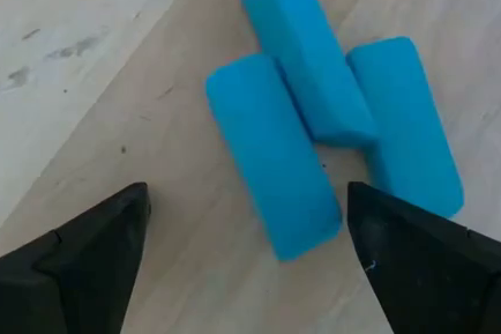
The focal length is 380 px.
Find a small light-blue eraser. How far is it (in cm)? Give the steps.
Location: (282, 5)
Endpoints: (280, 65), (336, 39)
Size in the image = √((336 - 280)² + (65 - 39)²) = 62 px
Real size ≈ 1.6 cm
Distance = focal length · real size / size in the image = 380 · 1.6 / 62 = 9.8 cm
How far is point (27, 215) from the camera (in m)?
0.110
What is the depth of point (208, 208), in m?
0.113
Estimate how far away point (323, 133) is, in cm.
10.1
